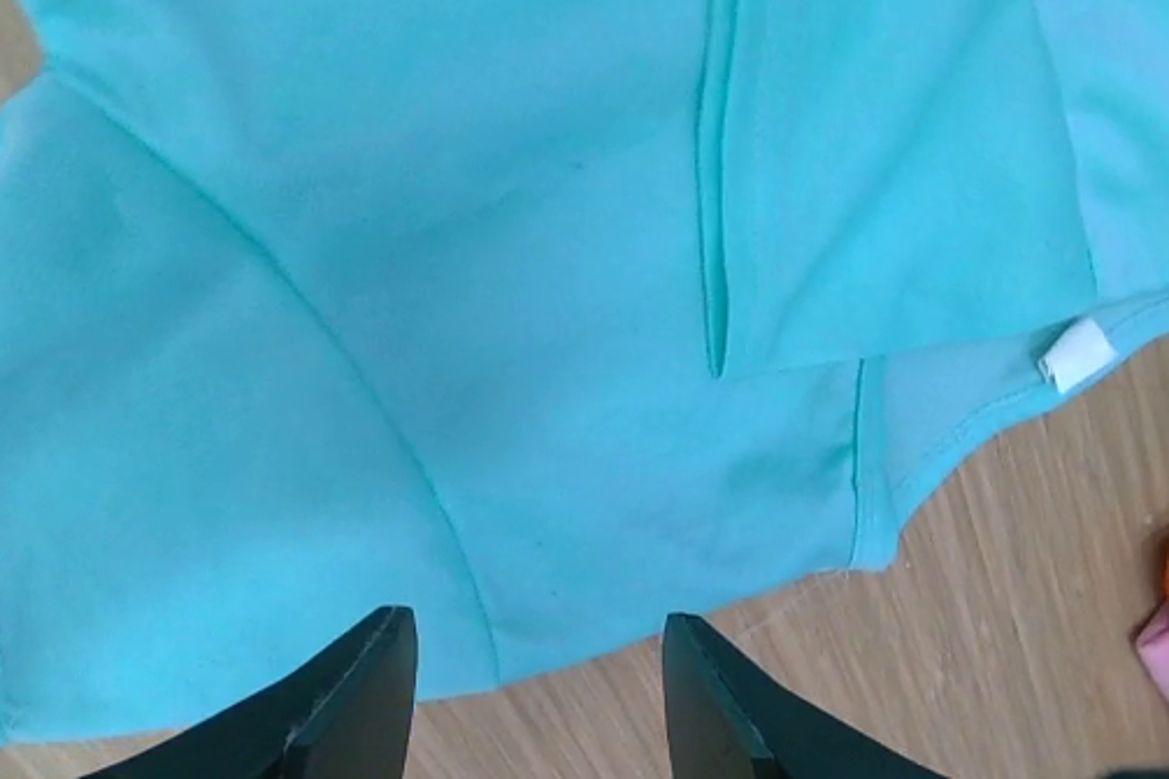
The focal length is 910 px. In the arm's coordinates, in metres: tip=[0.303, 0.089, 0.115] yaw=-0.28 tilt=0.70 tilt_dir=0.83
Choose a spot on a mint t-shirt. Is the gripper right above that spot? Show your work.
Mint t-shirt: pixel (386, 315)
Going straight down, the gripper lands at: (405, 495)
Error right in the image ~ -0.003 m
Error up in the image ~ 0.048 m
Image right, in the arm's axes = (cos(yaw), sin(yaw)) = (cos(-0.28), sin(-0.28)) = (0.961, -0.276)
Image up, in the arm's axes = (-sin(yaw), cos(yaw)) = (0.276, 0.961)
Move = error right * image right + error up * image up = -0.003 * (0.961, -0.276) + 0.048 * (0.276, 0.961) = (0.010, 0.047) m
Target = tip + move = (0.303, 0.089) + (0.010, 0.047) = (0.313, 0.136) m
Distance to move = sqrt(0.010**2 + 0.047**2) = 0.048 m
Lined up (within 0.02 m)? 0.048 >= 0.02, so no
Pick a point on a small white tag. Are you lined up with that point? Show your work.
Small white tag: pixel (1070, 356)
Going straight down, the gripper lands at: (405, 495)
Error right in the image ~ 0.218 m
Error up in the image ~ 0.034 m
Image right, in the arm's axes = (cos(yaw), sin(yaw)) = (cos(-0.28), sin(-0.28)) = (0.961, -0.276)
Image up, in the arm's axes = (-sin(yaw), cos(yaw)) = (0.276, 0.961)
Move = error right * image right + error up * image up = 0.218 * (0.961, -0.276) + 0.034 * (0.276, 0.961) = (0.219, -0.027) m
Target = tip + move = (0.303, 0.089) + (0.219, -0.027) = (0.522, 0.062) m
Distance to move = sqrt(0.219**2 + (-0.027)**2) = 0.221 m
Lined up (within 0.02 m)? 0.221 >= 0.02, so no
